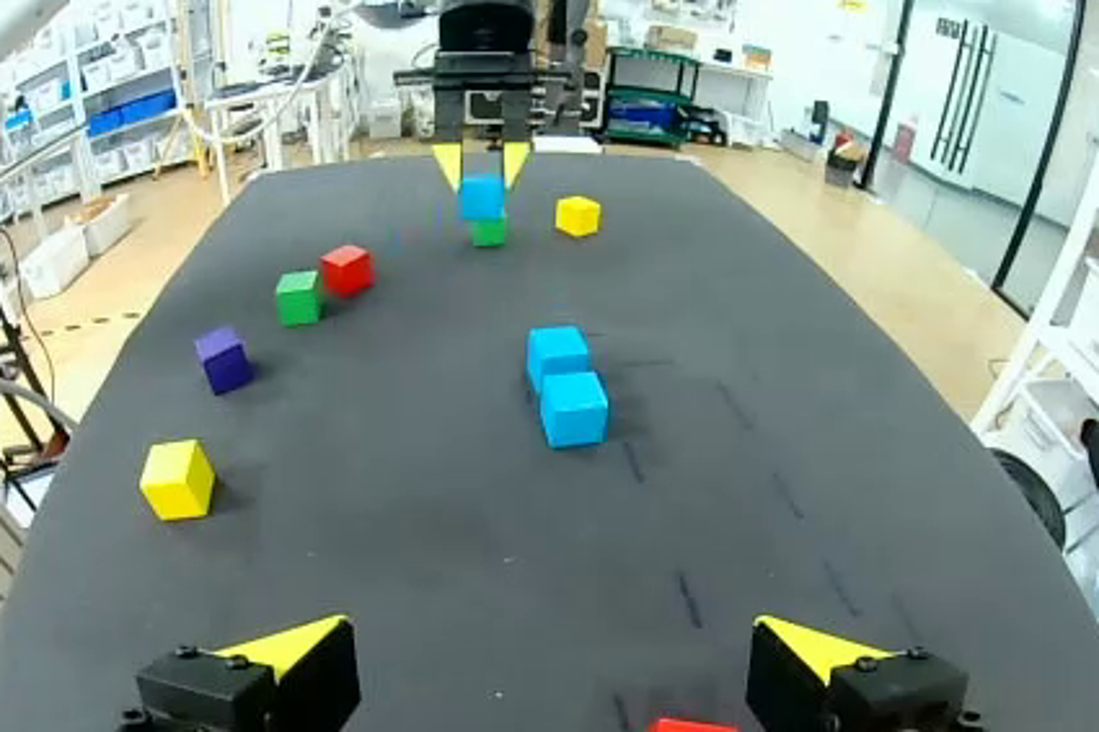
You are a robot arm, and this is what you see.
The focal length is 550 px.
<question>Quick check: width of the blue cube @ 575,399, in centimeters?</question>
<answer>approximately 4 centimeters</answer>
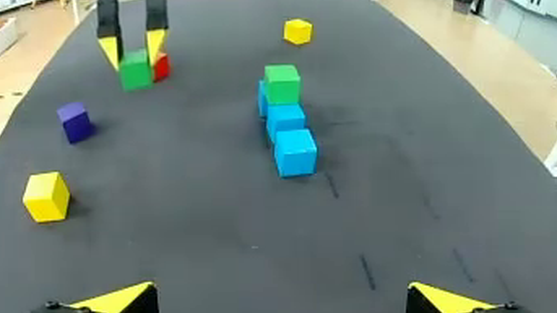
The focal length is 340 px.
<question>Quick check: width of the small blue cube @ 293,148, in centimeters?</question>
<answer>approximately 4 centimeters</answer>
